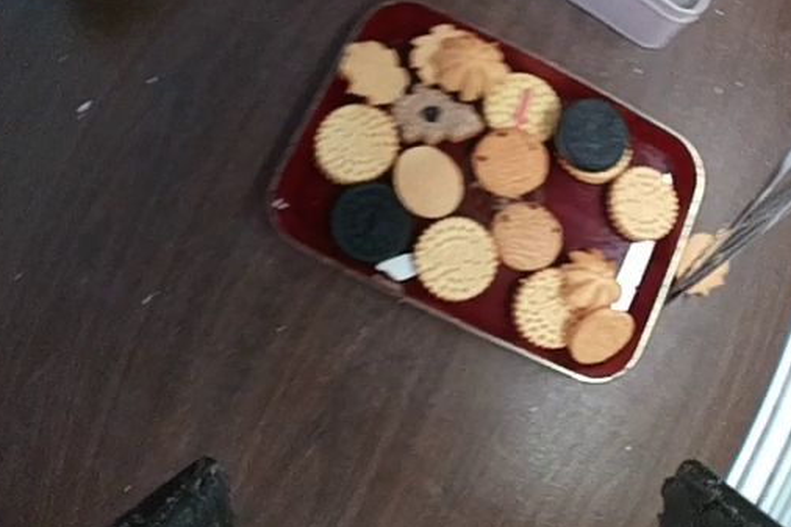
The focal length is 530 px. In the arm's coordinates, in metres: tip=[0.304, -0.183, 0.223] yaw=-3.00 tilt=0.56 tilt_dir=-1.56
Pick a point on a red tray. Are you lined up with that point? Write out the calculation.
Red tray: at (305, 194)
Where the gripper would land: (418, 362)
Error right in the image ~ -0.067 m
Error up in the image ~ 0.097 m
Image right, in the arm's axes = (cos(yaw), sin(yaw)) = (cos(-3.00), sin(-3.00)) = (-0.990, -0.141)
Image up, in the arm's axes = (-sin(yaw), cos(yaw)) = (0.141, -0.990)
Move = error right * image right + error up * image up = -0.067 * (-0.990, -0.141) + 0.097 * (0.141, -0.990) = (0.080, -0.087) m
Goal = tip + move = (0.304, -0.183) + (0.080, -0.087) = (0.384, -0.270) m
Length of the move = sqrt(0.080**2 + (-0.087)**2) = 0.118 m
Lined up (within 0.02 m)? 0.118 >= 0.02, so no
